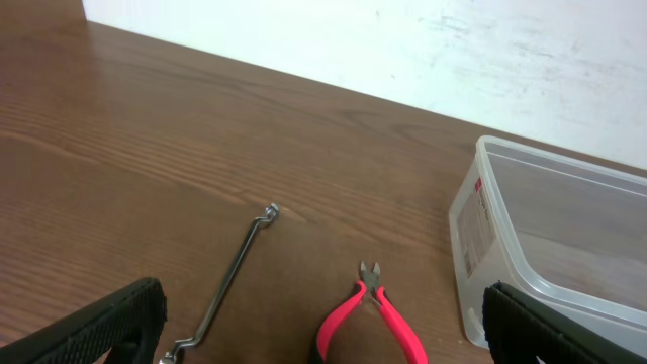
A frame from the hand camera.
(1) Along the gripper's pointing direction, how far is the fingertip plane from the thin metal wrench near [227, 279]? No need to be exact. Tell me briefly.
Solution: Still 13 centimeters.
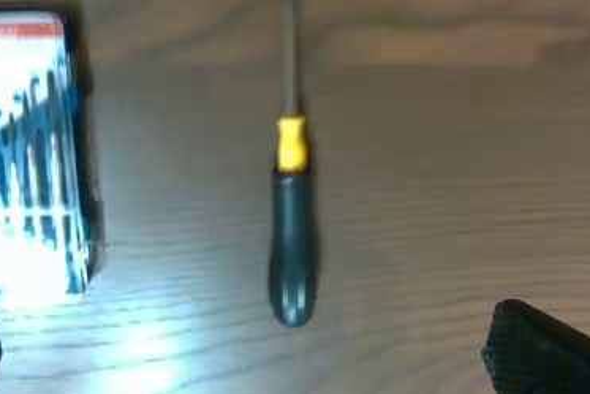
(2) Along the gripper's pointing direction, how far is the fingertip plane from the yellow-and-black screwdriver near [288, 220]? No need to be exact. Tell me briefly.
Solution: Still 13 centimeters.
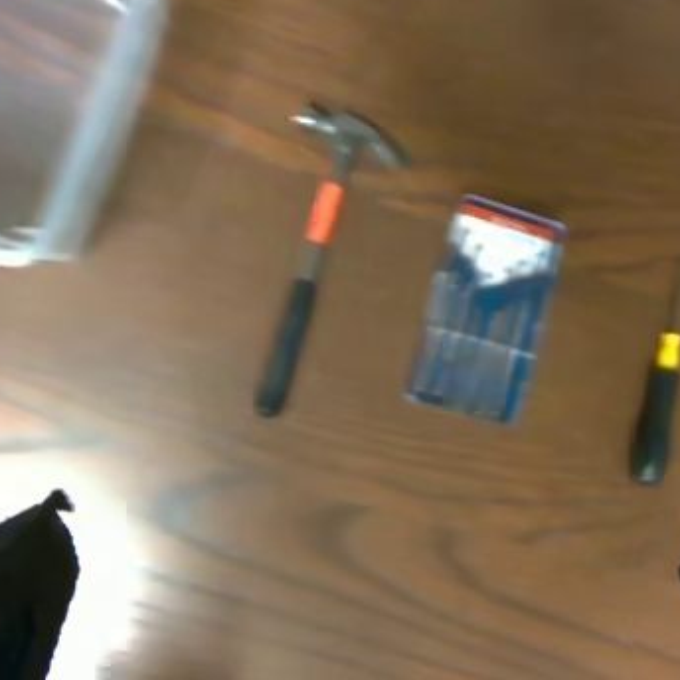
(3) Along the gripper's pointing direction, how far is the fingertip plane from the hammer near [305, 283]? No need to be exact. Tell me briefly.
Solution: Still 29 centimeters.
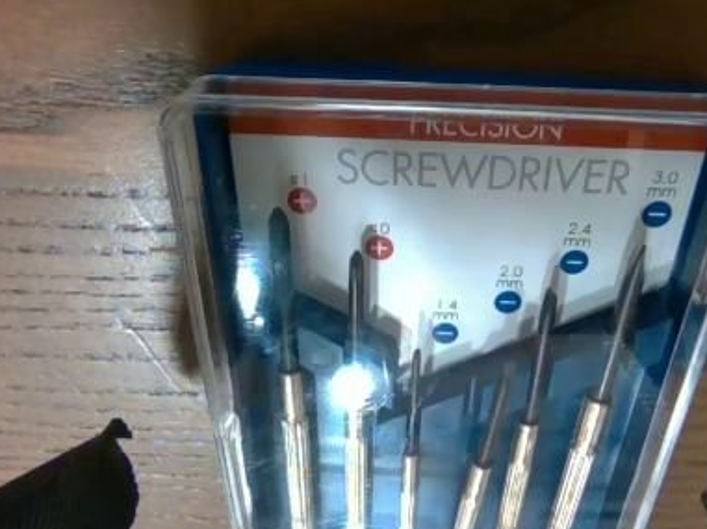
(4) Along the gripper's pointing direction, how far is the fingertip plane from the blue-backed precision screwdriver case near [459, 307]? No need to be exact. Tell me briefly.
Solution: Still 1 centimeter.
